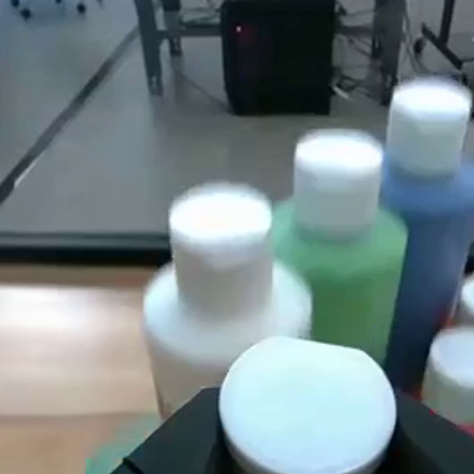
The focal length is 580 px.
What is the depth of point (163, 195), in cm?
218.9
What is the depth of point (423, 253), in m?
0.215
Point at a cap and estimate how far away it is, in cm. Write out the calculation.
Position in the image: (430, 108)
Opposite edges: (416, 172), (437, 79)
Span in pixels = √((437 − 416)² + (172 − 79)²) = 95 px
Real span ≈ 3.5 cm
Distance from the camera = focal length × real span ÷ span in pixels = 580 × 3.5 ÷ 95 = 21.4 cm
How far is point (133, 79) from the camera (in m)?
3.086
